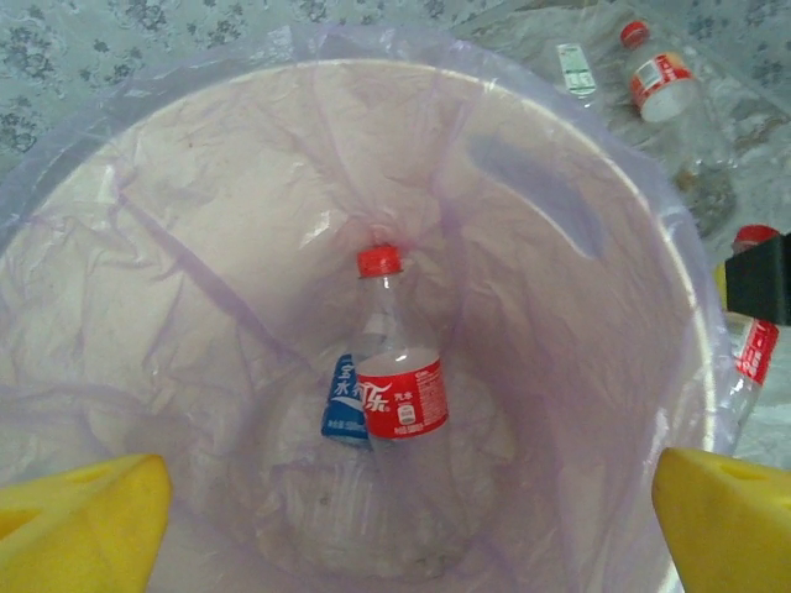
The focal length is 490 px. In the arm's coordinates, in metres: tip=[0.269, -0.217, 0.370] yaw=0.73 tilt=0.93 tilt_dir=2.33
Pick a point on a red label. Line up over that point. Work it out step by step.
Red label: at (404, 407)
Spot straight below the gripper: (422, 534)
Offset right in the picture ≈ -0.011 m
Offset up in the picture ≈ 0.075 m
Picture right, in the arm's axes = (cos(yaw), sin(yaw)) = (cos(0.73), sin(0.73)) = (0.745, 0.667)
Picture up, in the arm's axes = (-sin(yaw), cos(yaw)) = (-0.667, 0.745)
Move = offset right * picture right + offset up * picture up = -0.011 * (0.745, 0.667) + 0.075 * (-0.667, 0.745) = (-0.058, 0.049) m
Target = tip + move = (0.269, -0.217) + (-0.058, 0.049) = (0.211, -0.168) m
Distance to move = sqrt((-0.058)^2 + 0.049^2) = 0.076 m
Lined up already (within 0.02 m)? 0.076 >= 0.02, so no
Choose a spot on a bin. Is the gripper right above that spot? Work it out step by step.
Bin: at (188, 222)
Spot straight below the gripper: (422, 534)
Offset right in the picture ≈ -0.118 m
Offset up in the picture ≈ 0.139 m
Picture right, in the arm's axes = (cos(yaw), sin(yaw)) = (cos(0.73), sin(0.73)) = (0.745, 0.667)
Picture up, in the arm's axes = (-sin(yaw), cos(yaw)) = (-0.667, 0.745)
Move = offset right * picture right + offset up * picture up = -0.118 * (0.745, 0.667) + 0.139 * (-0.667, 0.745) = (-0.181, 0.025) m
Target = tip + move = (0.269, -0.217) + (-0.181, 0.025) = (0.088, -0.192) m
Distance to move = sqrt((-0.181)^2 + 0.025^2) = 0.183 m
Lined up (within 0.02 m)? 0.183 >= 0.02, so no
